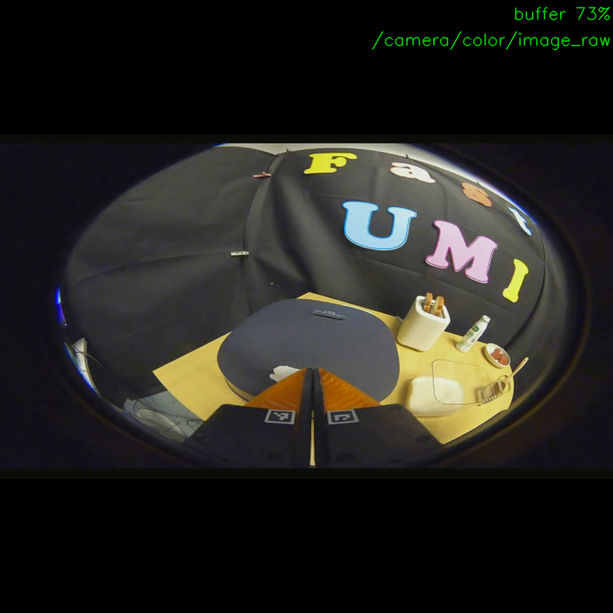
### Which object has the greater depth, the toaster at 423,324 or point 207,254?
point 207,254

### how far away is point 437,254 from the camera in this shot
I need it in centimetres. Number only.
59.0

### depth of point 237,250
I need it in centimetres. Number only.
98.8

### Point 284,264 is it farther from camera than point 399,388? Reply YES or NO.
YES

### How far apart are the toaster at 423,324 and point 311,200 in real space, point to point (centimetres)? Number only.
86.6

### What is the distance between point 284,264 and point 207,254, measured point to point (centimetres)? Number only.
48.8

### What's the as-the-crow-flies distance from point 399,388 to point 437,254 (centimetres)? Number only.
68.9

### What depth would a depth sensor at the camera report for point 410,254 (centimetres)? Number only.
65.9

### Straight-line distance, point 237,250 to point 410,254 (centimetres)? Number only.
101.3

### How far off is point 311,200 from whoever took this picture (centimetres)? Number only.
75.8

